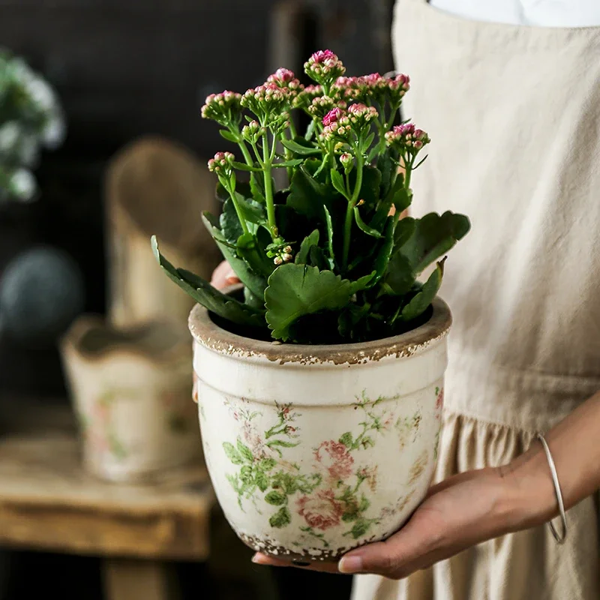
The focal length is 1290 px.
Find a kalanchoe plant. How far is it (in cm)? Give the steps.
Pixel: (322, 210)
Edge pixels: (310, 57), (331, 340)
Span in the image = √((331 - 310)² + (340 - 57)²) = 284 px
Physical span ≈ 15.5 cm
Depth = focal length × physical span / span in the image = 1290 × 15.5 / 284 = 70.4 cm
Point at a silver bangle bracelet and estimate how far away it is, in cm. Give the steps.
Pixel: (558, 493)
Edge pixels: (541, 433), (563, 542)
Span in the image = √((563 - 541)² + (542 - 433)²) = 111 px
Physical span ≈ 6.9 cm
Depth = focal length × physical span / span in the image = 1290 × 6.9 / 111 = 80.2 cm
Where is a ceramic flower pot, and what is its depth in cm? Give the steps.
Pixel: (319, 434)
Edge pixels: (205, 450), (439, 416)
Span in the image = √((439 - 205)² + (450 - 416)²) = 236 px
Physical span ≈ 13.0 cm
Depth = focal length × physical span / span in the image = 1290 × 13.0 / 236 = 71.1 cm
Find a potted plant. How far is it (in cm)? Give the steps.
Pixel: (322, 316)
Edge pixels: (318, 556), (325, 50)
Span in the image = √((325 - 318)² + (556 - 50)²) = 506 px
Physical span ≈ 27.7 cm
Depth = focal length × physical span / span in the image = 1290 × 27.7 / 506 = 70.6 cm
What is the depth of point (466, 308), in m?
0.841
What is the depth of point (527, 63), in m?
0.780
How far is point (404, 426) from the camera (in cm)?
70.9
